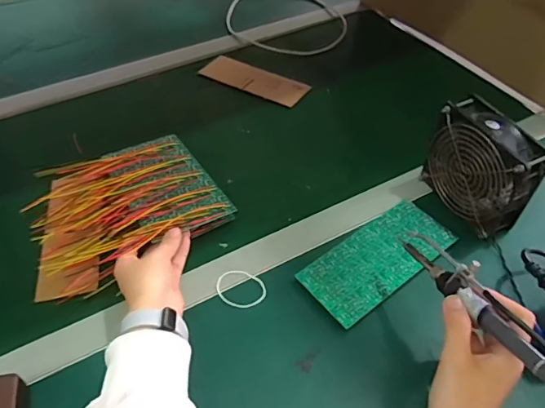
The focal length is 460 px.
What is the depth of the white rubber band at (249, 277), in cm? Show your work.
Endpoints: (215, 289), (266, 289)
Physical size ~ 5.4 cm
Size in the image = 266 - 215 = 51 px
Depth = focal length * physical size / size in the image = 460 * 5.4 / 51 = 48.7 cm
